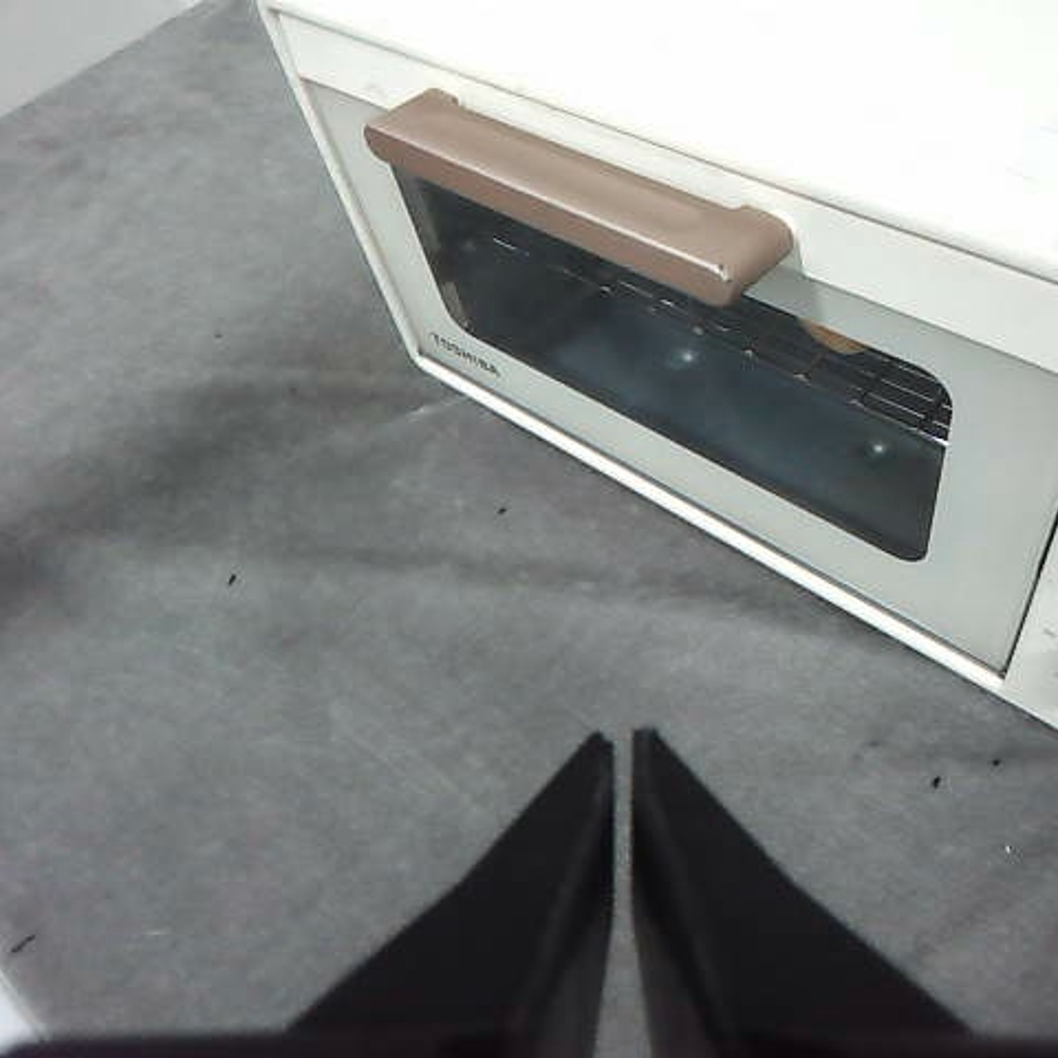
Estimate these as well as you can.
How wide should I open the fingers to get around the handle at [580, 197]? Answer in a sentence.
I'd put it at 2.6 centimeters.

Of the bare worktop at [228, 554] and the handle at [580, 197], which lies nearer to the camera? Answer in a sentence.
That's the handle.

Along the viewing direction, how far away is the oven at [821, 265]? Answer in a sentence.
I'd say 25.3 centimeters.

